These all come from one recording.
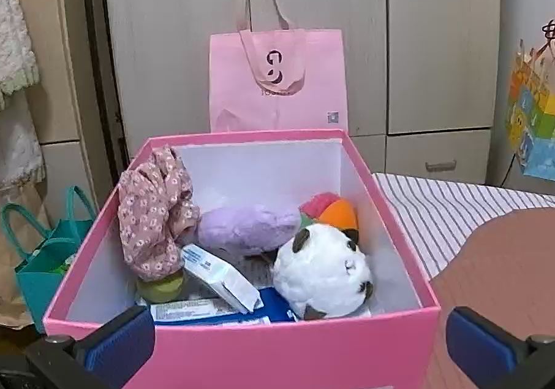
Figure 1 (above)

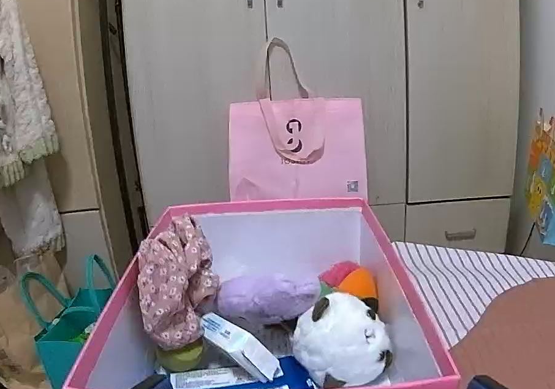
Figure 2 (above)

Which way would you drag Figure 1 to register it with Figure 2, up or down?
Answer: Down
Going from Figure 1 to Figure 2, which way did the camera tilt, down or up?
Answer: Up
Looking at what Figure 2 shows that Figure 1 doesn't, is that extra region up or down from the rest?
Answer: Up
